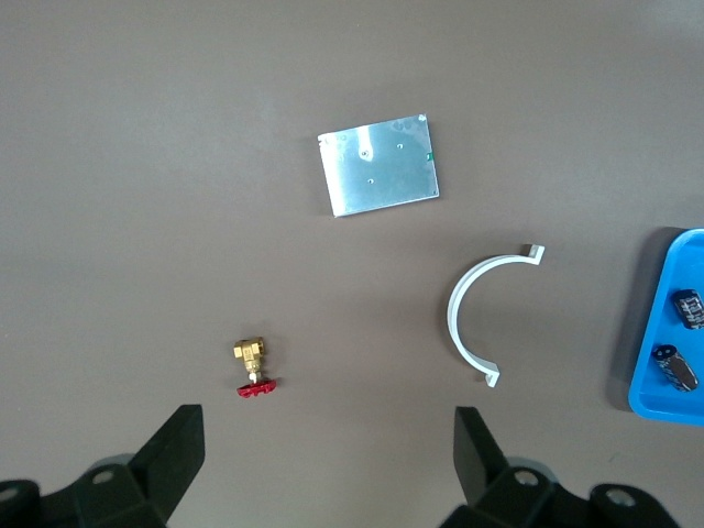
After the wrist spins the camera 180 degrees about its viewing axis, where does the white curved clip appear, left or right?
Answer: left
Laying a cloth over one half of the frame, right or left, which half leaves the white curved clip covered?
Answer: right
